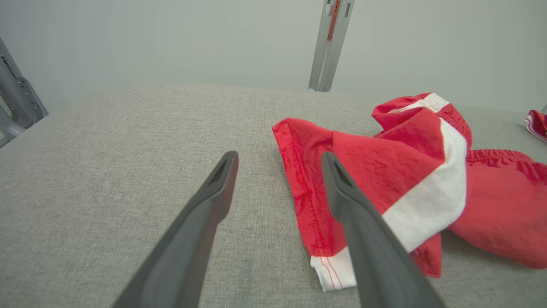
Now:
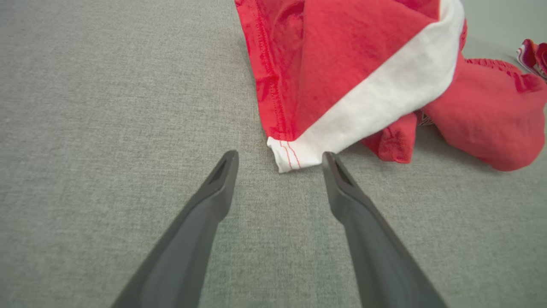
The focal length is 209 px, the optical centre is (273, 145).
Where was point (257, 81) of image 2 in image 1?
[294, 197]
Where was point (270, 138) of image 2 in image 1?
[312, 257]
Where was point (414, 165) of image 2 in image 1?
[446, 271]
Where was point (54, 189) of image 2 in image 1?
out of view
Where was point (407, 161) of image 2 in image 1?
[437, 275]
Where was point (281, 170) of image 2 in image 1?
[324, 289]
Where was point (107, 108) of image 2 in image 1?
hidden
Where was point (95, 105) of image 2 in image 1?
[165, 227]
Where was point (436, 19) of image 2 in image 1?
[443, 161]
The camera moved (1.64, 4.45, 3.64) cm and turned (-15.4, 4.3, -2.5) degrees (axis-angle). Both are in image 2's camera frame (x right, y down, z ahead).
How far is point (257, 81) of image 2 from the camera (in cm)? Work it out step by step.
In image 1: (294, 197)
Lens distortion: small
Corrected for the turn = (294, 197) rotated by (15.4, -4.3, 2.5) degrees = (277, 140)
Parallax in y = 140 − 81 = 59 px
Pixels from centre = 140 − 145 = -5 px
Depth = (focal length × move down − pixels from centre × move ahead) / parallax = (209 × 4.45 − (-5) × 3.64) / 59 = (930.05 − (-18.2)) / 59 = 948.25 / 59 = 16.1 cm
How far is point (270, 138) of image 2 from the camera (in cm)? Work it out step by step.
In image 1: (312, 257)
Lens distortion: small
Corrected for the turn = (312, 257) rotated by (15.4, -4.3, 2.5) degrees = (290, 193)
Parallax in y = 193 − 138 = 55 px
Pixels from centre = 193 − 145 = 48 px
Depth = (focal length × move down − pixels from centre × move ahead) / parallax = (209 × 4.45 − 48 × 3.64) / 55 = (930.05 − 174.72) / 55 = 755.33 / 55 = 13.7 cm
